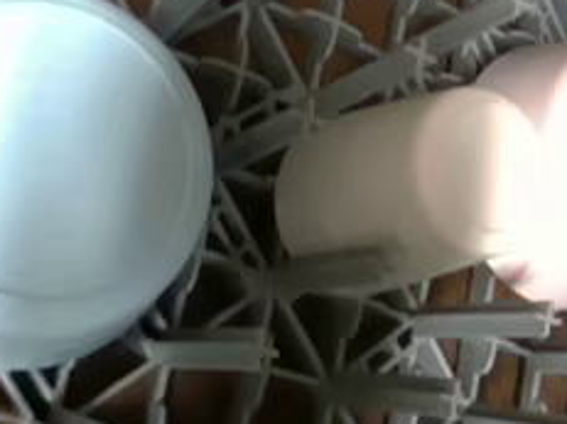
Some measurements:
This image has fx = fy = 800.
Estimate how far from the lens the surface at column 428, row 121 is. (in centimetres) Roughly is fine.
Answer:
27cm
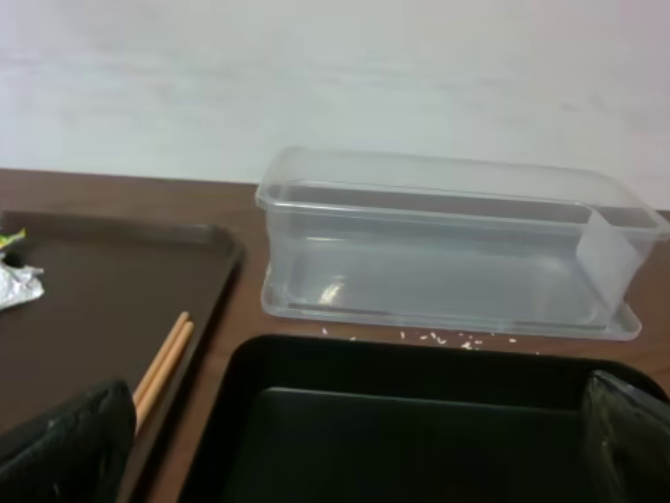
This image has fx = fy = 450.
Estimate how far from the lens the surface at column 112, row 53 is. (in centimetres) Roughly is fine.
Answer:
55cm
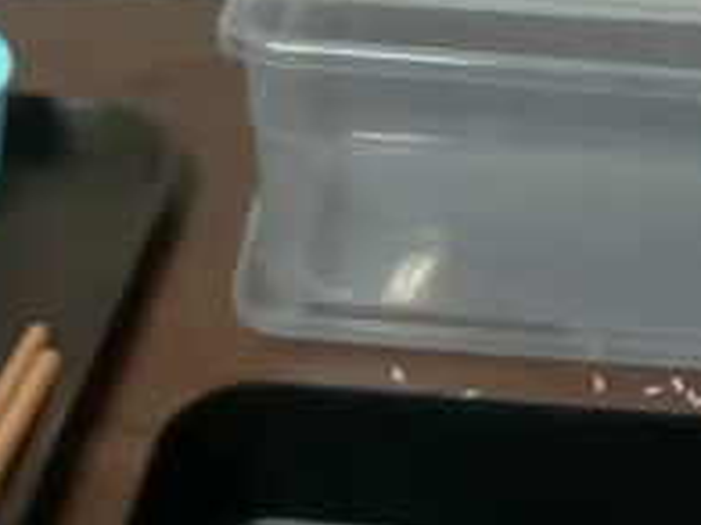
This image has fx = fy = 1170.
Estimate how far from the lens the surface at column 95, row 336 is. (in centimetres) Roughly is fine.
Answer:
37cm
